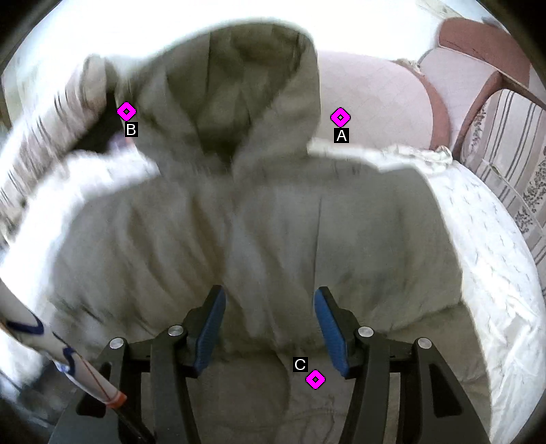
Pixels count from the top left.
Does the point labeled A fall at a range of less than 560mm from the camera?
yes
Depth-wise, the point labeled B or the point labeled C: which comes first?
the point labeled C
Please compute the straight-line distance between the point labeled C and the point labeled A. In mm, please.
414mm
